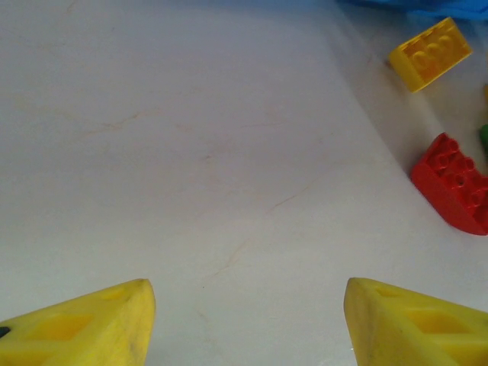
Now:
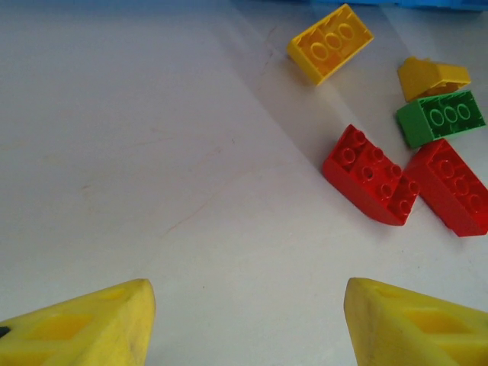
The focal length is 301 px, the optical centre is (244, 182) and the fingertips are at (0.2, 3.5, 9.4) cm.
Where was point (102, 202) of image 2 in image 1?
[221, 173]
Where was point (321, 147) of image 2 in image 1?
[411, 151]
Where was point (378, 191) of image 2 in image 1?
[466, 198]
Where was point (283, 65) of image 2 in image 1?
[380, 70]
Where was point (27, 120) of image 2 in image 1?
[165, 92]
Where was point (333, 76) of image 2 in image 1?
[430, 85]
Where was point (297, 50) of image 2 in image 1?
[400, 57]
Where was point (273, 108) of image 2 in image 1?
[370, 109]
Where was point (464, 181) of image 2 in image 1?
out of view
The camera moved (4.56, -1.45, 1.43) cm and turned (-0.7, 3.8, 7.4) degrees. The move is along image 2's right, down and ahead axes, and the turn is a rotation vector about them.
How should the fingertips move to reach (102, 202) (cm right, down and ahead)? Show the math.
In image 1: (221, 173)
Lens distortion: small
Without the rotation = (221, 173) rotated by (0.7, -3.8, -7.4) degrees = (200, 174)
Disparity in x = 200 - 102 = 98 px
Pixels from centre = 200 - 244 = -44 px
Depth = (focal length * move right - pixels from centre * move ahead) / disparity = (301 * 4.56 - (-44) * 1.43) / 98 = (1372.56 - (-62.92)) / 98 = 1435.48 / 98 = 14.6 cm
Right of the camera = (x - centre x) * depth / focal length = (102 - 244) * 14.6 / 301 = -6.9 cm
Down from the camera = (y - centre y) * depth / focal length = (202 - 182) * 14.6 / 301 = 1.0 cm
From the fingertips = (right, down, depth) - fingertips = (-6.9, 1.0, 14.6) - (0.2, 3.5, 9.4) = (-7.1, -2.5, 5.2) cm
Between the fingers? no
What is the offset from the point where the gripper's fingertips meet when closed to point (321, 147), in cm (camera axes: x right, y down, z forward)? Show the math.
In image 1: (411, 151)
Lens distortion: small
Without the rotation = (411, 151) rotated by (0.7, -3.8, -7.4) degrees = (381, 129)
Disparity in x = 381 - 321 = 60 px
Pixels from centre = 381 - 244 = 137 px
Depth = (focal length * move right - pixels from centre * move ahead) / disparity = (301 * 4.56 - 137 * 1.43) / 60 = (1372.56 - 195.91) / 60 = 1176.65 / 60 = 19.6 cm
Right of the camera = (x - centre x) * depth / focal length = (321 - 244) * 19.6 / 301 = 5.0 cm
Down from the camera = (y - centre y) * depth / focal length = (147 - 182) * 19.6 / 301 = -2.3 cm
From the fingertips = (right, down, depth) - fingertips = (5.0, -2.3, 19.6) - (0.2, 3.5, 9.4) = (4.8, -5.8, 10.2) cm
Between the fingers? no
